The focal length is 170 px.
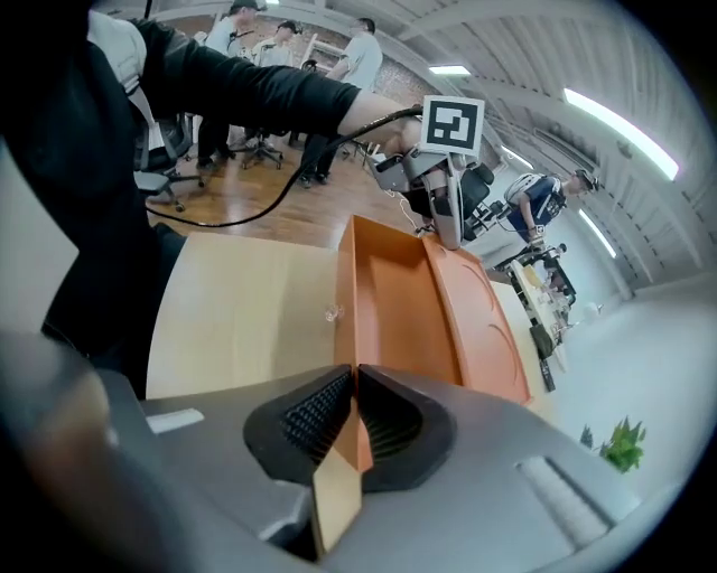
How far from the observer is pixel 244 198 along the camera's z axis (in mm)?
1439

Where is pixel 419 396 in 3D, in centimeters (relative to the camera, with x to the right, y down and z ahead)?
(2.8, 5.2, 6.5)

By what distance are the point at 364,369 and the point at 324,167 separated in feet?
7.80

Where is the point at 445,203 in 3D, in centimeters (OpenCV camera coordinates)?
(11.0, -9.9, 18.6)

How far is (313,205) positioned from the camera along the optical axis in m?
1.71

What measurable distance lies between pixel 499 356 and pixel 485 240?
1769 millimetres

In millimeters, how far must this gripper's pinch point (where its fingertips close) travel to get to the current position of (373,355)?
64

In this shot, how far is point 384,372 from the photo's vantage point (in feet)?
0.31

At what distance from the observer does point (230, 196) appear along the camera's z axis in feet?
4.52

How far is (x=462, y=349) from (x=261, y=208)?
1.86m

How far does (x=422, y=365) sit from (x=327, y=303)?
0.420ft

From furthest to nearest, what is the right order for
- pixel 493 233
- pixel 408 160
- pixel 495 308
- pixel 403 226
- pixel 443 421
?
1. pixel 403 226
2. pixel 493 233
3. pixel 495 308
4. pixel 408 160
5. pixel 443 421

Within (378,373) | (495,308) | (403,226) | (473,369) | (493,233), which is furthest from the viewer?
(403,226)

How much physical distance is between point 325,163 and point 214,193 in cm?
133.3

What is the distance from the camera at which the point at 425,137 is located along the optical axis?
0.476 ft

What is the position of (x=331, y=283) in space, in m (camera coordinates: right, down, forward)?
(-0.033, 0.002, 0.209)

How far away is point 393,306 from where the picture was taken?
208 mm

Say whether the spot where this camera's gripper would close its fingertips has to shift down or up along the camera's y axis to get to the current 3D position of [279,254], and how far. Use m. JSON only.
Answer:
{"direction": "up", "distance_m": 0.088}

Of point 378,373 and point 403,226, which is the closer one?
point 378,373

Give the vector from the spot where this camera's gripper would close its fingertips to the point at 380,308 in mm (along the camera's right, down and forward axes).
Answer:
(35, -21, 94)

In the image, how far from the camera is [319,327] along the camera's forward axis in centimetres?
17.7

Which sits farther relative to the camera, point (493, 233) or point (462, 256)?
point (493, 233)

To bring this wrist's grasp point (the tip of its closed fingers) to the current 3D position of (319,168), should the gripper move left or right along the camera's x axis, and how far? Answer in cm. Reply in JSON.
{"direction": "left", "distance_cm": 47.2}

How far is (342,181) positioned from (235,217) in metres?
1.56

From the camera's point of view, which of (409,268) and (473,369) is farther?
(409,268)

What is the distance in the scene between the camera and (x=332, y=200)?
1.88m

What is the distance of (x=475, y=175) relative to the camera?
163.5cm
